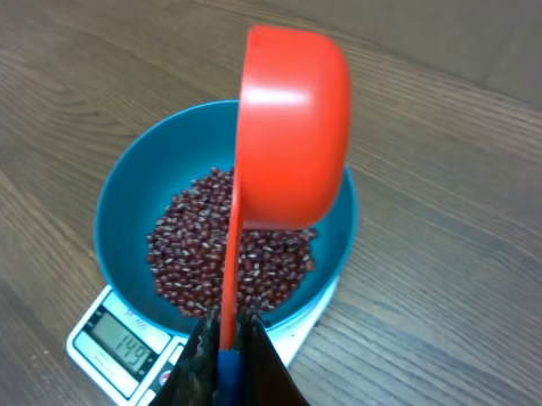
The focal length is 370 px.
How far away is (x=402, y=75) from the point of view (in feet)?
1.35

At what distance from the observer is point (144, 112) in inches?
16.18

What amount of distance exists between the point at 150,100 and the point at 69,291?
0.23 m

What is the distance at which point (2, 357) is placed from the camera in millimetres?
292

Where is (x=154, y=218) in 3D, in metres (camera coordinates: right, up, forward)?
(-0.093, -0.012, 0.288)

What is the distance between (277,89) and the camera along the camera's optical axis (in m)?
0.10

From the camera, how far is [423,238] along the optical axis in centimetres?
32.5

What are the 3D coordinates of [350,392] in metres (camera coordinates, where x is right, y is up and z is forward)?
(0.057, -0.137, 0.272)

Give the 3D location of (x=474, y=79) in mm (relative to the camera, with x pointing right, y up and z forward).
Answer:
(209, 128, 399)

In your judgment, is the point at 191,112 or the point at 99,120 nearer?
the point at 191,112

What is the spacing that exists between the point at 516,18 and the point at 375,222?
300mm

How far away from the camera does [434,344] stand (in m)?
0.28

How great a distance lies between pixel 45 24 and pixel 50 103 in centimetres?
16.5

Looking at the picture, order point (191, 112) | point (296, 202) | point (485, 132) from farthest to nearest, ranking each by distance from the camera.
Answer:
point (485, 132)
point (191, 112)
point (296, 202)

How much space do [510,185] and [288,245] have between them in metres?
0.22

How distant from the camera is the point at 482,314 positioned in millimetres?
294

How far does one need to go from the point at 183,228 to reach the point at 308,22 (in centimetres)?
32.6

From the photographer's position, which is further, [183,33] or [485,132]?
[183,33]

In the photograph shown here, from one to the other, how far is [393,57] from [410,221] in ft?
0.67

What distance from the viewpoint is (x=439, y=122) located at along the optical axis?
1.248 ft

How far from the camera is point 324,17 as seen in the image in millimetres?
459

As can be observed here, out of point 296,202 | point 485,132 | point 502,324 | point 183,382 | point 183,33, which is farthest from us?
point 183,33

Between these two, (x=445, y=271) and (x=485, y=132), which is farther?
(x=485, y=132)
